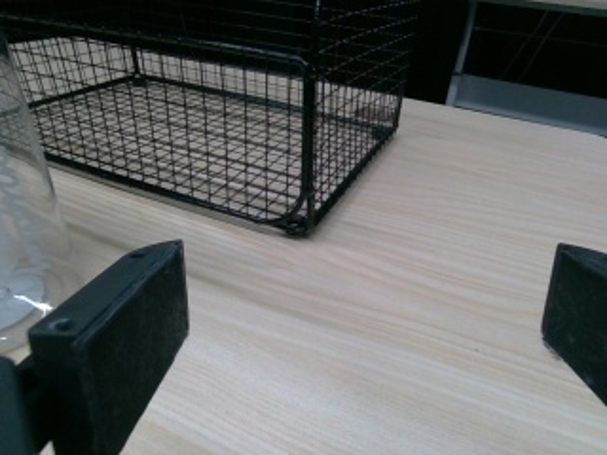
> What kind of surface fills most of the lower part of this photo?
A light wood-grain tabletop
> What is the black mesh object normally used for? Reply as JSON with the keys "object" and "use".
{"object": "black wire basket", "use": "holding and storing items"}
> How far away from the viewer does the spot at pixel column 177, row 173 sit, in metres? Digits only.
0.316
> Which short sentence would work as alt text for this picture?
A robot gripper's dark jaws are open in front of a black wire basket and a clear container.
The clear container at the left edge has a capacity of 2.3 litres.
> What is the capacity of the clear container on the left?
2.3 litres
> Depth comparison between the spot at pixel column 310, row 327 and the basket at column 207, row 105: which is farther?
basket at column 207, row 105
